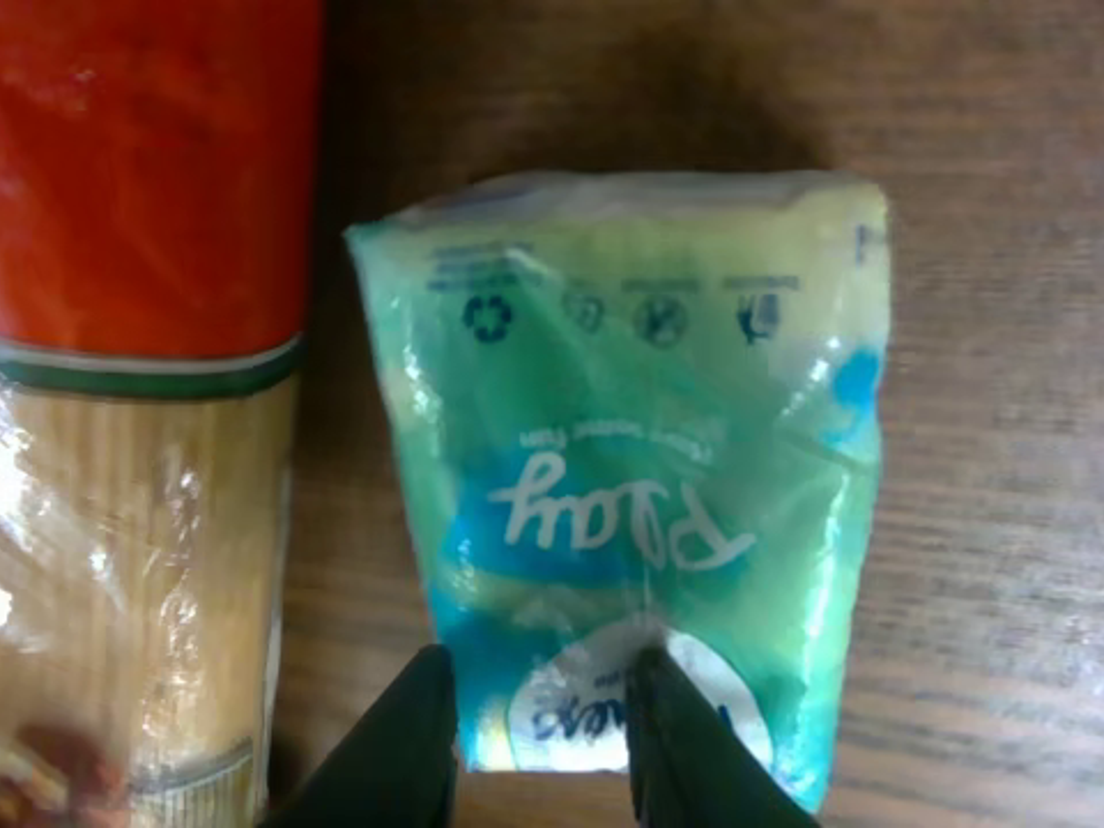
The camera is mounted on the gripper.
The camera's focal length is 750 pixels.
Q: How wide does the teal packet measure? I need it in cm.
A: 5
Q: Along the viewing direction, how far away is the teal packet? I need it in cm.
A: 7
